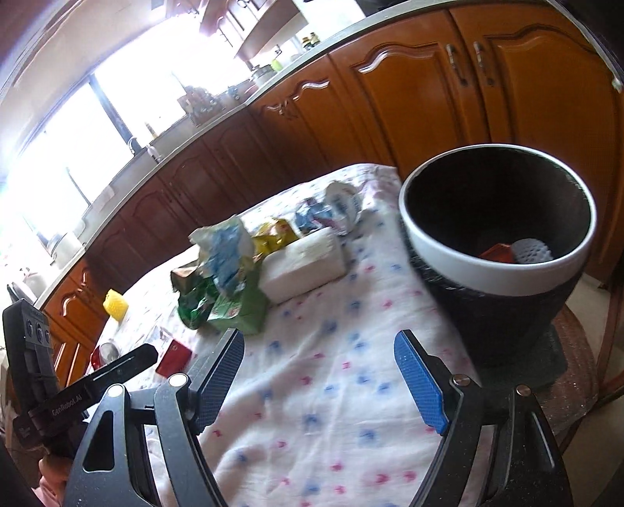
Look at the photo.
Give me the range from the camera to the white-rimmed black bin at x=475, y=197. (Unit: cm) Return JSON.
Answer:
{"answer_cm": 25.4}
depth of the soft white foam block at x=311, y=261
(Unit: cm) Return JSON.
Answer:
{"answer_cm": 20.6}
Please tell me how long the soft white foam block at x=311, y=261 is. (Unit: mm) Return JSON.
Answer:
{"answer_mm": 83}
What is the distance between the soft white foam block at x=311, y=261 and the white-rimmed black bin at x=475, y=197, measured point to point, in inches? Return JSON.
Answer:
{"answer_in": 9.2}
